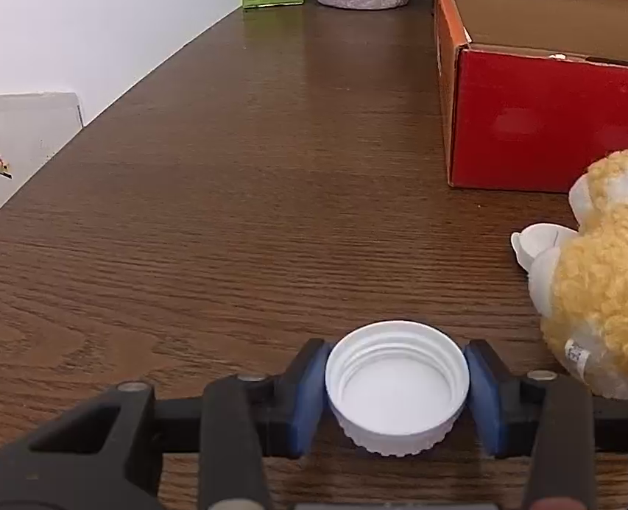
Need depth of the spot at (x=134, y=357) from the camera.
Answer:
19.2 cm
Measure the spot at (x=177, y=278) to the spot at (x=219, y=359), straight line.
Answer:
5.0 cm
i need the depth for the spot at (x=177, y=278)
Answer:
22.5 cm
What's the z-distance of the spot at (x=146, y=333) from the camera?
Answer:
20.2 cm
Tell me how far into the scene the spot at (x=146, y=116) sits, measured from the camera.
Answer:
35.8 cm
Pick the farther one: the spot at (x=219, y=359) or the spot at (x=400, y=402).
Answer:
the spot at (x=219, y=359)
